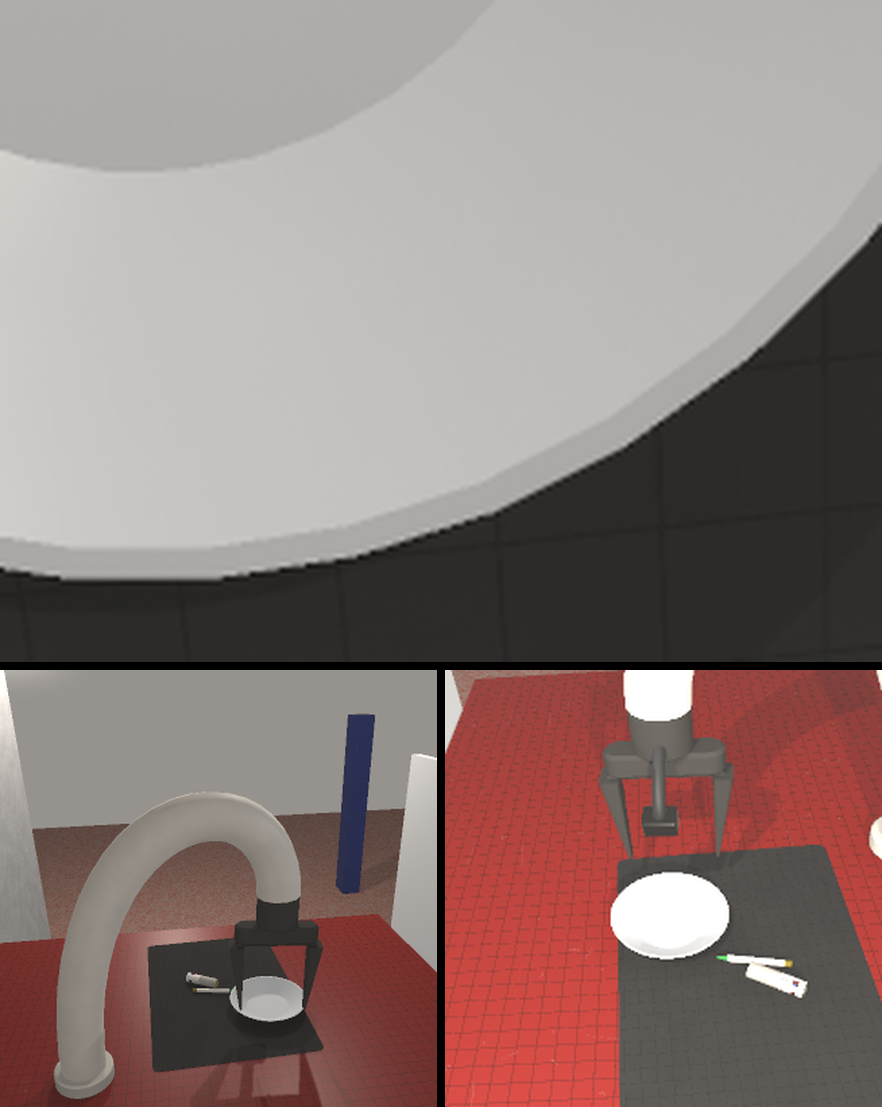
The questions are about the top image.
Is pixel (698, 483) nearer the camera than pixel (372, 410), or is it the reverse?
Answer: Looks like pixel (372, 410).
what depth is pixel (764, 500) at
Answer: It's roughly 0.177 m from the lens.
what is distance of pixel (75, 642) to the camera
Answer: I'd estimate 0.172 m.
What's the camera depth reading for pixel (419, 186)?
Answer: That's 0.151 m.
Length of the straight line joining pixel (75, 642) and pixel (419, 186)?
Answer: Best guess: 0.061 m.
